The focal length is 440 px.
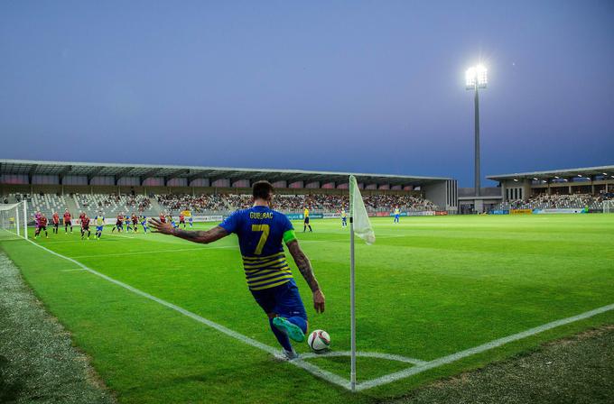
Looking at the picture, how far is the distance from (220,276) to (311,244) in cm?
1031

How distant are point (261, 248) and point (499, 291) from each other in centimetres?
647

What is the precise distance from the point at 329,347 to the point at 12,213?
58.8m

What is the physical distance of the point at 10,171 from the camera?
6066 centimetres

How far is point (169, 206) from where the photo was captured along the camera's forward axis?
69875 mm

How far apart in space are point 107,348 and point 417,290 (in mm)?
6241

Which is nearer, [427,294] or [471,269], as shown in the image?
[427,294]

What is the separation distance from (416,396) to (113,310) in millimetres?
6141

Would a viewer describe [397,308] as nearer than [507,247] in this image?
Yes

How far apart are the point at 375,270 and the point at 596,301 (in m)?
5.61

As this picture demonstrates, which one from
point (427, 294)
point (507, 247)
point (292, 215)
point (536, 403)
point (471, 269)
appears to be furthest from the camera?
point (292, 215)

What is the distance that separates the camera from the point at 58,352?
19.1 ft

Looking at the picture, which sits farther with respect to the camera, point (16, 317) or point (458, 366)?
point (16, 317)

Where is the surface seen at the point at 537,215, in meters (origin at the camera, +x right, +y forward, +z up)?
(38.15, 72.44, -2.16)

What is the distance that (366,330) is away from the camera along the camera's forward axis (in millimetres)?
6578

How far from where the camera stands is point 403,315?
24.5ft

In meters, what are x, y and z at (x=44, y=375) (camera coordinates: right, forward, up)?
(-3.00, 5.00, -1.99)

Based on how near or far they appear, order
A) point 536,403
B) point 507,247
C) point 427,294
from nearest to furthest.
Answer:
point 536,403
point 427,294
point 507,247

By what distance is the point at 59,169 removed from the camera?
61.5m

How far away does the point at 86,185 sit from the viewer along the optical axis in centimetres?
6800

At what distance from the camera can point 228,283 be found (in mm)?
10953

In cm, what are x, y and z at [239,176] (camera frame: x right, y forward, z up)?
(-1180, 7681, 451)

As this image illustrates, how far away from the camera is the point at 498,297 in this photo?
872cm
